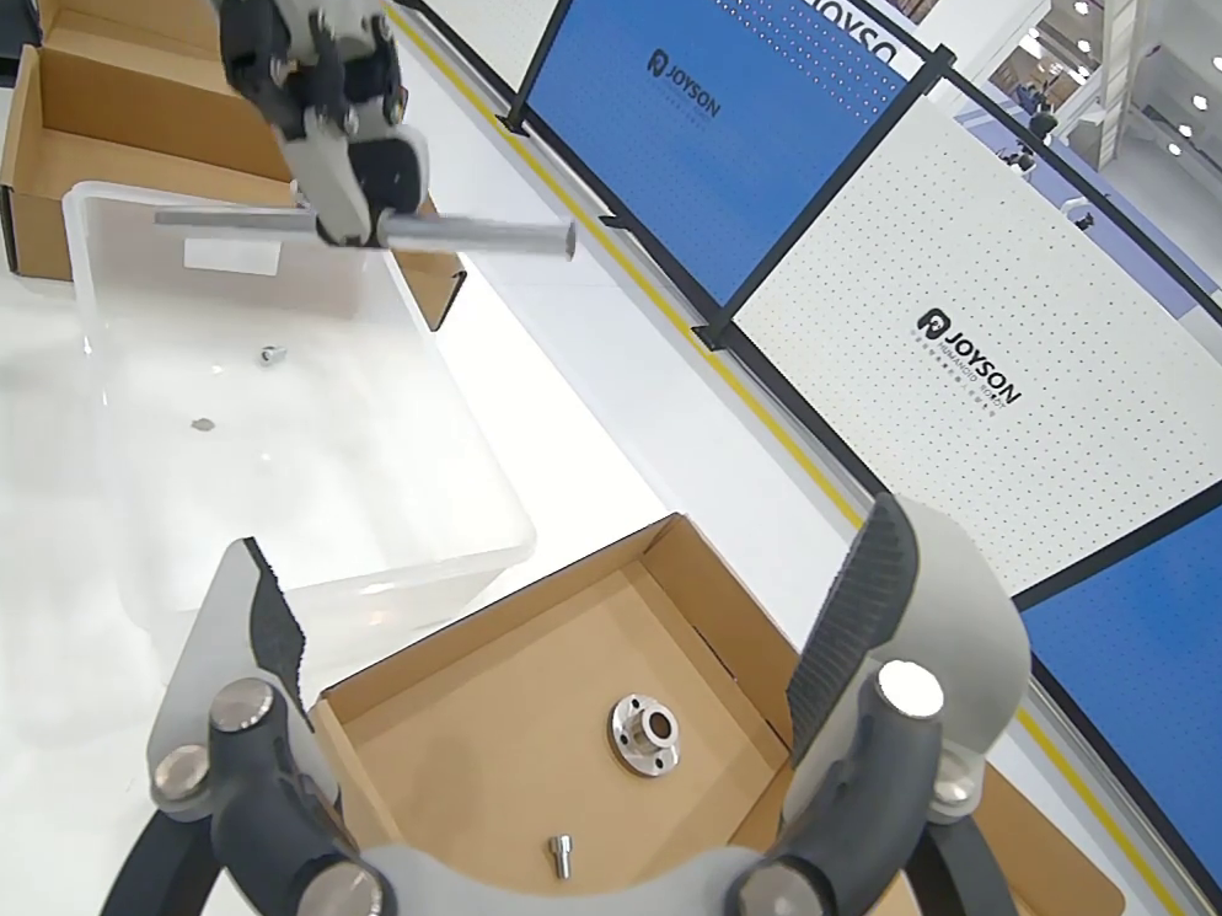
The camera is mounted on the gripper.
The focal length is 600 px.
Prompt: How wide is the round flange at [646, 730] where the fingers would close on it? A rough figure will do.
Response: 0.05 metres

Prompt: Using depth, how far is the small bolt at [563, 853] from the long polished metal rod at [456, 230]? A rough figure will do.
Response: 0.32 metres

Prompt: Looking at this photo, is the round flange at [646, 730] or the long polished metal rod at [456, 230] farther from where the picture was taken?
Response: The round flange

